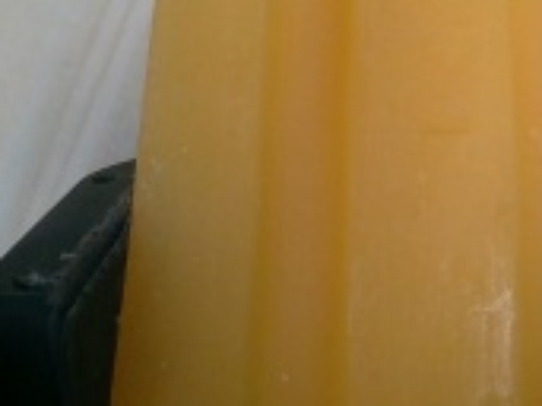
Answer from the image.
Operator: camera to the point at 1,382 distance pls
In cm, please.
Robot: Roughly 7.0cm.
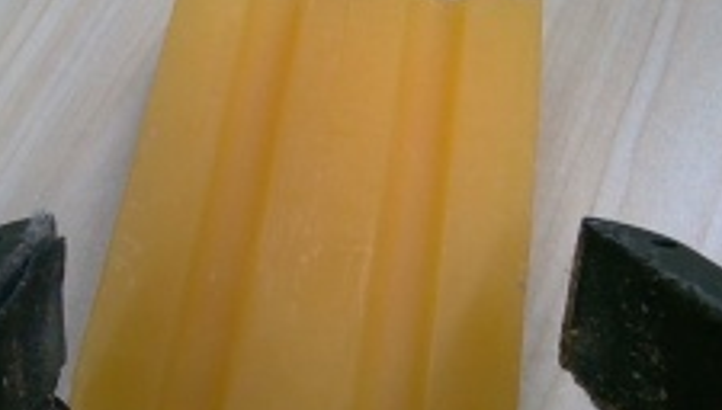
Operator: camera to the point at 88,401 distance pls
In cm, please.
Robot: Roughly 10.7cm.
